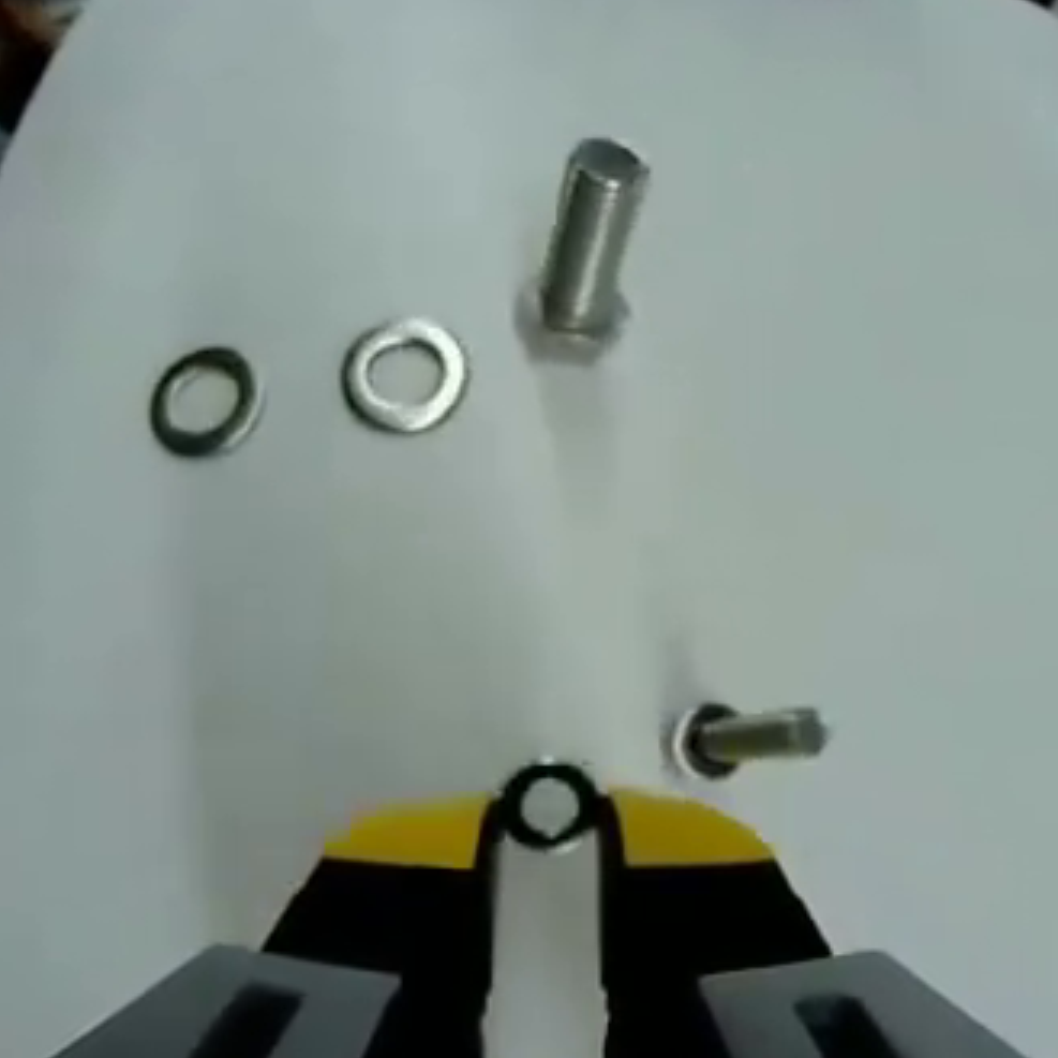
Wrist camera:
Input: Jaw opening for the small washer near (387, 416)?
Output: 1.4 inches
